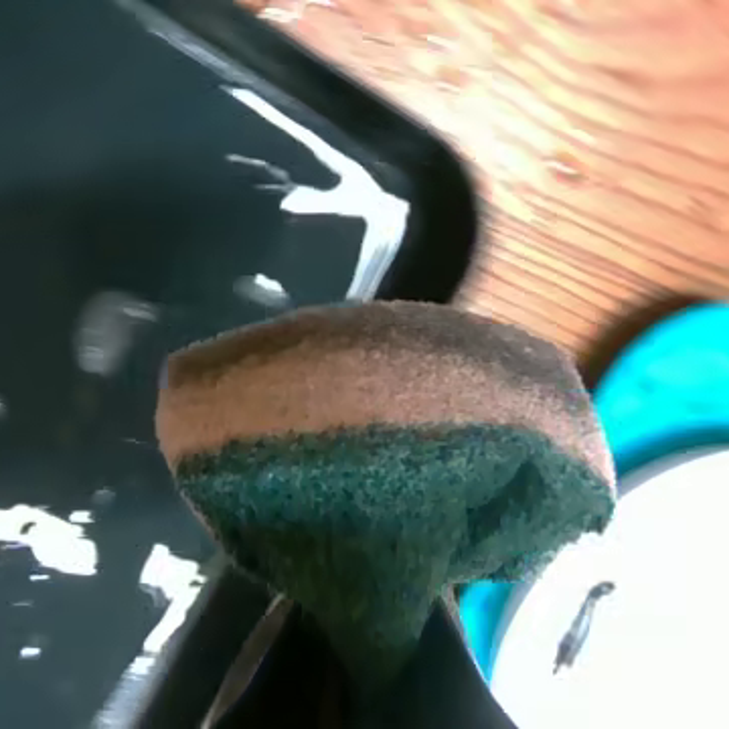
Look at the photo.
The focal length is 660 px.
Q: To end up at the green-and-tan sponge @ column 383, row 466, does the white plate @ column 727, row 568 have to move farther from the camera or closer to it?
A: closer
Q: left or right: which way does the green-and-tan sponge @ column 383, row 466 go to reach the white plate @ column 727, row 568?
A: right
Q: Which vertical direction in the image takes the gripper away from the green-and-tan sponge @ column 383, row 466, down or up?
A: down
